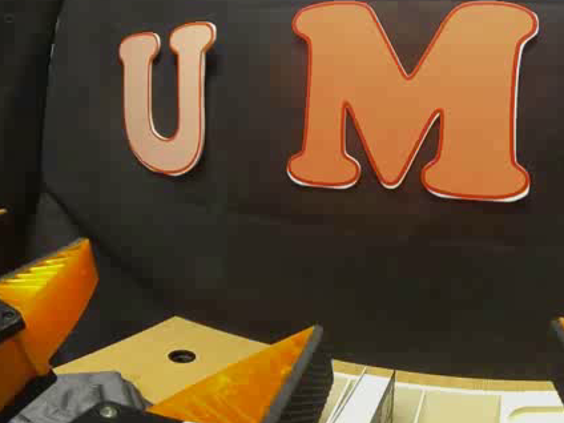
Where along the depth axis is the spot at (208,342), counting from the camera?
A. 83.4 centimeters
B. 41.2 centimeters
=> A
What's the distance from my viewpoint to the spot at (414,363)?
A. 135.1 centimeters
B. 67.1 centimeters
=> B
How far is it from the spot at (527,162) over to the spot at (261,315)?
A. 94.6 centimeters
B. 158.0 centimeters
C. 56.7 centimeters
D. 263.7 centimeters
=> C
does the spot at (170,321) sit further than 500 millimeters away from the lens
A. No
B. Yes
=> B
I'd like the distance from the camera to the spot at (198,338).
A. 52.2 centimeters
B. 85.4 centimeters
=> B
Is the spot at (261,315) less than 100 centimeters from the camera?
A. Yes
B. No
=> A
